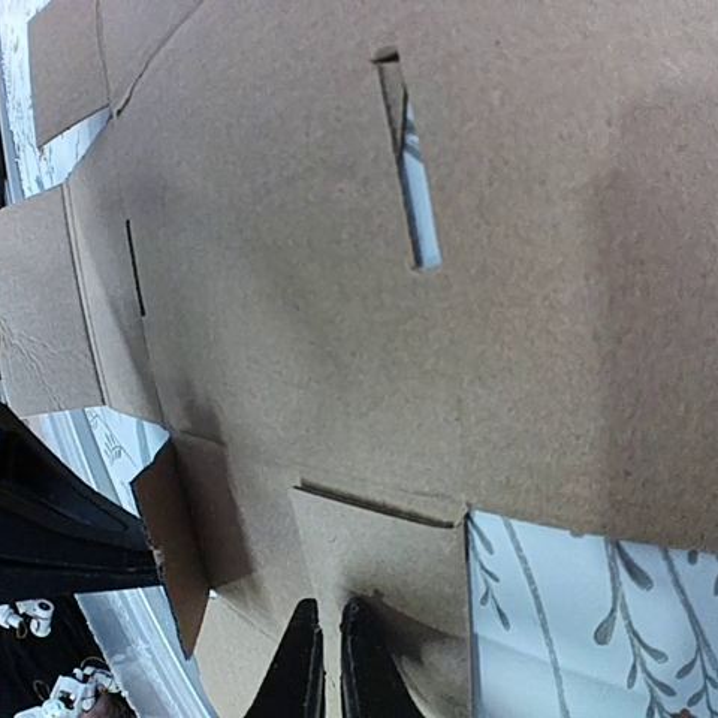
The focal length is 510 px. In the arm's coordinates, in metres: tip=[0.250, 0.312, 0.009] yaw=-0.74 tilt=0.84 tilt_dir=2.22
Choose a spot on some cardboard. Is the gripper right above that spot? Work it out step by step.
Cardboard: pixel (587, 374)
Going straight down, the gripper lands at: (356, 602)
Gap right in the picture: about 0.037 m
Gap up in the picture: about 0.058 m
Picture right, in the arm's axes = (cos(yaw), sin(yaw)) = (cos(-0.74), sin(-0.74)) = (0.738, -0.674)
Picture up, in the arm's axes = (-sin(yaw), cos(yaw)) = (0.674, 0.738)
Move = gap right * picture right + gap up * picture up = 0.037 * (0.738, -0.674) + 0.058 * (0.674, 0.738) = (0.066, 0.018) m
Target = tip + move = (0.250, 0.312) + (0.066, 0.018) = (0.316, 0.330) m
Length of the move = sqrt(0.066^2 + 0.018^2) = 0.068 m
Lined up (within 0.02 m)? 0.068 >= 0.02, so no
